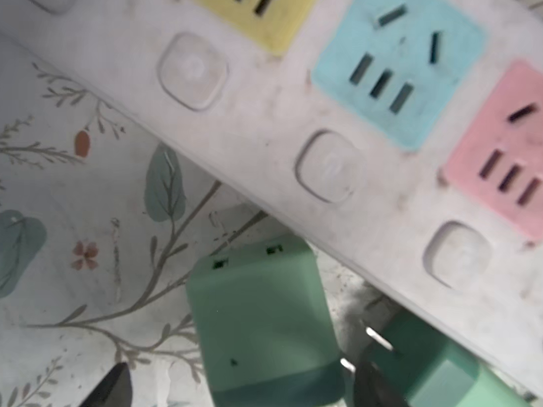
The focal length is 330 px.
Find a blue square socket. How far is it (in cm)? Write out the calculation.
Location: (404, 49)
Opposite edges: (343, 18), (454, 91)
Span in pixels = √((454 - 343)² + (91 - 18)²) = 133 px
Actual span ≈ 3.3 cm
Distance = focal length · actual span / span in pixels = 330 · 3.3 / 133 = 8.2 cm
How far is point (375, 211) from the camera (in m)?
0.089
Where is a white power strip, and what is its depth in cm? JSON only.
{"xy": [367, 196], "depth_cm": 8.9}
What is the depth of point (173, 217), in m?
0.120
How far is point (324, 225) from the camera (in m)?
0.090
